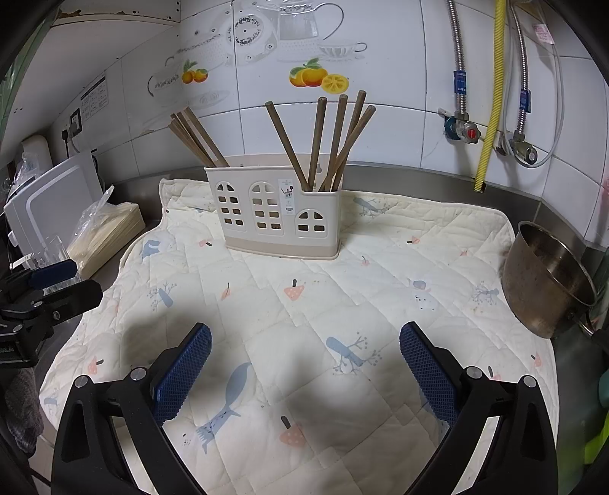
Measured from the camera, the point at 227,135 is forty centimetres away.
Subtracting the depth of the holder at pixel 274,217 from that of the point at 147,115 gives six centimetres.
Weighing the point at 206,207 against the point at 212,183 for camera distance, the nearer is the point at 212,183.
The camera sees the point at 174,131 at a depth of twenty-five centimetres.
The point at 169,206 appears at a camera distance of forty-six centimetres.
